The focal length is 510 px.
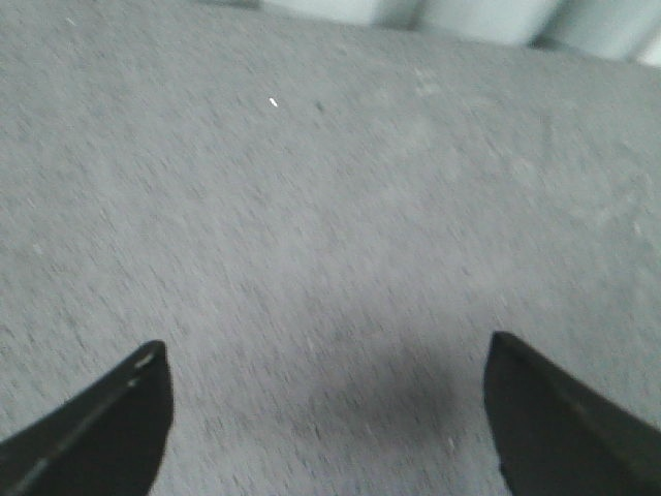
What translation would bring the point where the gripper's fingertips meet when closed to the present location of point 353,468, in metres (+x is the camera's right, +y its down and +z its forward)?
(0.015, 0.123, 0.225)

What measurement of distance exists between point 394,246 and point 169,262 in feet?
0.580

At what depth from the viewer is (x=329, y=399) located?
35.7cm

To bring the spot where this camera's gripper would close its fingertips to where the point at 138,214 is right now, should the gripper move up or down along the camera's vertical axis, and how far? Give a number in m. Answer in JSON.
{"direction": "up", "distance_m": 0.049}

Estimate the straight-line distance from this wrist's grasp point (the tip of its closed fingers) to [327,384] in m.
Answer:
0.256

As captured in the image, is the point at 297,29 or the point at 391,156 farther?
the point at 297,29

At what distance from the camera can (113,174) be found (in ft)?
1.326

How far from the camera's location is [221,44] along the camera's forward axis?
1.567 feet

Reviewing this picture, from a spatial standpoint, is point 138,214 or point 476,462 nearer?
point 476,462

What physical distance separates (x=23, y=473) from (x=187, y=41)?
46.7 cm

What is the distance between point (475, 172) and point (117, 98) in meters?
0.319

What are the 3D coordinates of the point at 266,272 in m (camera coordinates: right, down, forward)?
(-0.046, 0.028, 0.390)

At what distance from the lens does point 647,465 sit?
6.5cm

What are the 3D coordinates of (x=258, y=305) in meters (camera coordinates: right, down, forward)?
(-0.051, 0.052, 0.378)

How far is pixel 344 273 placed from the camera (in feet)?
1.312

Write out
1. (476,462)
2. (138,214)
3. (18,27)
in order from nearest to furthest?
(476,462), (138,214), (18,27)

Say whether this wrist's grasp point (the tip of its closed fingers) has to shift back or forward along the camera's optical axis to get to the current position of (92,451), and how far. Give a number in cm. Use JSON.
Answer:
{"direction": "back", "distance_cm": 4.3}

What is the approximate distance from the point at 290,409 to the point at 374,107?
0.915ft

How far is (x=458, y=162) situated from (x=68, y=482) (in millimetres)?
437

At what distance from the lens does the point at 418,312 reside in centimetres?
39.6

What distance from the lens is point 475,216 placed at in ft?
1.451

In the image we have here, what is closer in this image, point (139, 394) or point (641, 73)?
point (139, 394)

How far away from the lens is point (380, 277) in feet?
1.323

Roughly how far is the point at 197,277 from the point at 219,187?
0.259 ft

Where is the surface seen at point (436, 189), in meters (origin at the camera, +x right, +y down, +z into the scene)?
(0.096, -0.041, 0.448)

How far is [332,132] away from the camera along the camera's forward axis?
456 millimetres

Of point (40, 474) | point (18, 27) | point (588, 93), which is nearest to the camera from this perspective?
point (40, 474)
